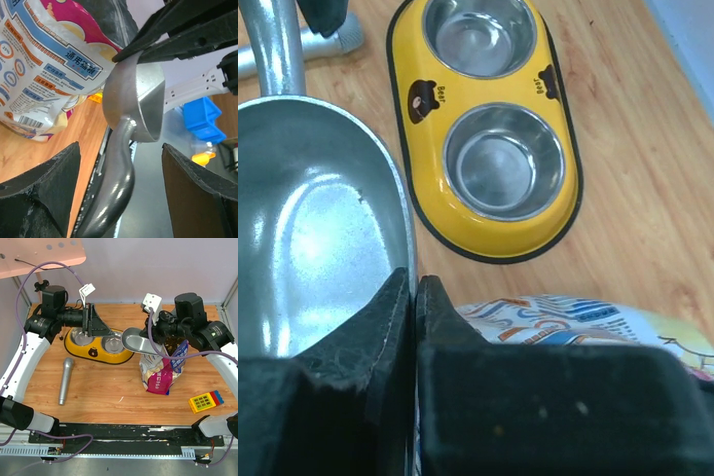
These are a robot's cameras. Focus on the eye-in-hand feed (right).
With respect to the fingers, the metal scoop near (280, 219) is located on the left.
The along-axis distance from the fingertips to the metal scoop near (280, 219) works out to 2 cm.
